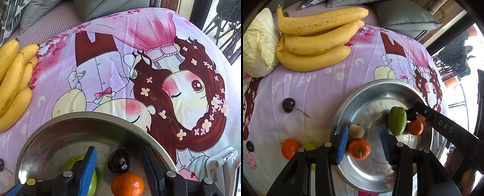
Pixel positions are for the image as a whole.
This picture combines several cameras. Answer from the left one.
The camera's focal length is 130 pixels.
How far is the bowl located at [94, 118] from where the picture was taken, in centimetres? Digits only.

14.2

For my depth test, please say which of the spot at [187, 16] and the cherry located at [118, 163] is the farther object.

spot at [187, 16]

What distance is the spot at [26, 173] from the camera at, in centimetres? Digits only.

12.8

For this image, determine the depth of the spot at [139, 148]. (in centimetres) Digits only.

13.6

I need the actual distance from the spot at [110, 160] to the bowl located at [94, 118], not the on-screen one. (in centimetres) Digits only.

5.2

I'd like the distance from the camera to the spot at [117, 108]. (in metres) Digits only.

0.170

